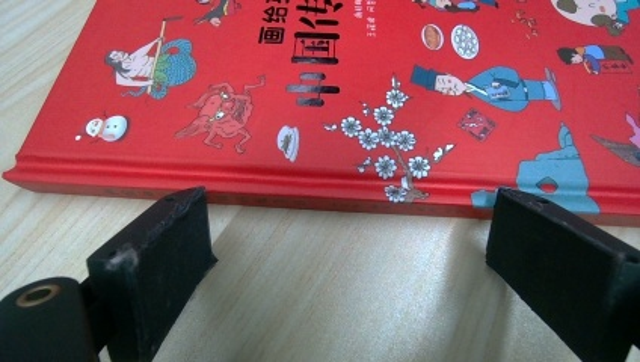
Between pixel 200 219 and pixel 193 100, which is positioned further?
pixel 193 100

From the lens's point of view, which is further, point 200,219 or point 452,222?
point 452,222

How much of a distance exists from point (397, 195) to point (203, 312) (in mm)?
67

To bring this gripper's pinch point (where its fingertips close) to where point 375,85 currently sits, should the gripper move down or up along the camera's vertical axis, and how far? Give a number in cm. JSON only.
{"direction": "up", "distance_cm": 4.1}

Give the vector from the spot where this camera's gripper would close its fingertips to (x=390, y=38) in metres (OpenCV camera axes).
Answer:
(0.017, -0.062, 0.011)

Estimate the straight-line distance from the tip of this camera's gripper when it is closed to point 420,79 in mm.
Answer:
51

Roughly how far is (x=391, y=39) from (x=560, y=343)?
0.111 metres

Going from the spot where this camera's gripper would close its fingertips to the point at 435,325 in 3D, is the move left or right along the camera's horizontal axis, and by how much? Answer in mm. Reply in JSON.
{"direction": "right", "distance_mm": 23}

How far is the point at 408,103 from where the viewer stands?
0.112m

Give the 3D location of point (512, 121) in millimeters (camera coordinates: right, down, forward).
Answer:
(59, -18, 99)

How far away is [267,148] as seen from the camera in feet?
0.314

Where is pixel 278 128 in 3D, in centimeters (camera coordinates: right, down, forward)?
(-1.2, -1.6, 9.9)

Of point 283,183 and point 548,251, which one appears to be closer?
point 548,251

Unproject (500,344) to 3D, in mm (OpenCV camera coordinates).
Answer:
(50, 45, 90)

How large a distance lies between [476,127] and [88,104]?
0.122 meters

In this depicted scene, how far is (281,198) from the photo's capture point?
0.096 meters

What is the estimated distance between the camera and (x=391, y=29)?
0.126 m

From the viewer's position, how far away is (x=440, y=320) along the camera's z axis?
93mm

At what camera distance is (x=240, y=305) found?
0.095 m

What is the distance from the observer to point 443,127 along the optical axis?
10.8cm

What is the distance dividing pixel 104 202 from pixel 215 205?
3.6cm

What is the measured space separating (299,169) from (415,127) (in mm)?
43

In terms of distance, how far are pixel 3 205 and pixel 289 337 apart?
10.3 centimetres

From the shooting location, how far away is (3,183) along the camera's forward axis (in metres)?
0.111

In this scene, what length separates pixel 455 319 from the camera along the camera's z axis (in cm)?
9.3
